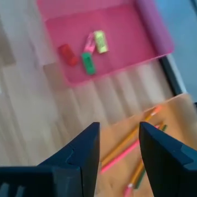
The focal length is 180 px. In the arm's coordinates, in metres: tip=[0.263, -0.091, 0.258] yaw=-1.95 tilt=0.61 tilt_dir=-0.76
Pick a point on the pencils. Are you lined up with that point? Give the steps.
Pencils: pixel (152, 114)
Spot straight below the gripper: (76, 133)
Error right in the image ≈ 0.176 m
Error up in the image ≈ 0.044 m
Image right, in the arm's axes = (cos(yaw), sin(yaw)) = (cos(-1.95), sin(-1.95)) = (-0.370, -0.929)
Image up, in the arm's axes = (-sin(yaw), cos(yaw)) = (0.929, -0.370)
Move = error right × image right + error up × image up = 0.176 × (-0.370, -0.929) + 0.044 × (0.929, -0.370) = (-0.024, -0.180) m
New position = tip + move = (0.263, -0.091) + (-0.024, -0.180) = (0.239, -0.271) m
Length of the move = √((-0.024)² + (-0.180)²) = 0.182 m
Lined up (within 0.02 m)? 0.182 ≥ 0.02, so no
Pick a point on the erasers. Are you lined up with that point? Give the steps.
Erasers: pixel (88, 52)
Spot straight below the gripper: (76, 133)
Error right in the image ≈ 0.018 m
Error up in the image ≈ 0.178 m
Image right, in the arm's axes = (cos(yaw), sin(yaw)) = (cos(-1.95), sin(-1.95)) = (-0.370, -0.929)
Image up, in the arm's axes = (-sin(yaw), cos(yaw)) = (0.929, -0.370)
Move = error right × image right + error up × image up = 0.018 × (-0.370, -0.929) + 0.178 × (0.929, -0.370) = (0.159, -0.083) m
New position = tip + move = (0.263, -0.091) + (0.159, -0.083) = (0.422, -0.174) m
Length of the move = √(0.159² + (-0.083)²) = 0.179 m
Lined up (within 0.02 m)? 0.179 ≥ 0.02, so no
